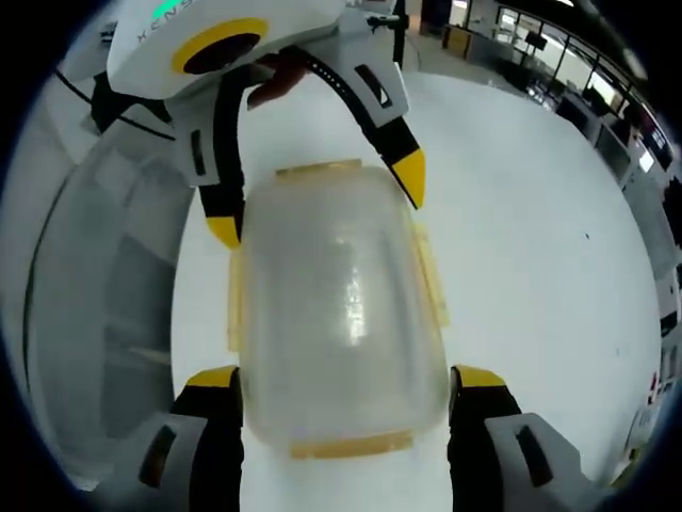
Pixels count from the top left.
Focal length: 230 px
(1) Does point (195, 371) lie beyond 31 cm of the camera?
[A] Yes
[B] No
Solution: B
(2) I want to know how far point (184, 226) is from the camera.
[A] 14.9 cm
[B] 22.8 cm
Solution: B
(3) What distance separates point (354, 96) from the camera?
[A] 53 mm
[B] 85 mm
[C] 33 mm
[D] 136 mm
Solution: B
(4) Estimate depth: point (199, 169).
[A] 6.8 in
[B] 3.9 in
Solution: B
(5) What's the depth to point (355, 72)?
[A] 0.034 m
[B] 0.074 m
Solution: B
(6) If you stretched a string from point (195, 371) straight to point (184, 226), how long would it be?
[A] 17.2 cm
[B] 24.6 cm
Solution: A
